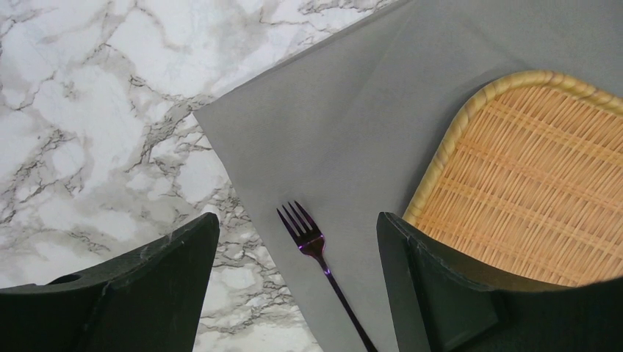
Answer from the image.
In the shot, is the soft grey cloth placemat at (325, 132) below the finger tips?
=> no
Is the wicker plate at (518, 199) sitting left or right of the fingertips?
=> right
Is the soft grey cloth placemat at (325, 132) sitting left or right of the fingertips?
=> right
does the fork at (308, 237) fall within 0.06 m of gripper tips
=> no
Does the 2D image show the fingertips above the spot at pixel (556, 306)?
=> yes
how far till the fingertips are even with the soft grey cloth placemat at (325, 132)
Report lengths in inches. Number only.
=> 4.4
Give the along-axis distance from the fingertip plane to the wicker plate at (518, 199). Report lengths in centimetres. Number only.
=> 6.8
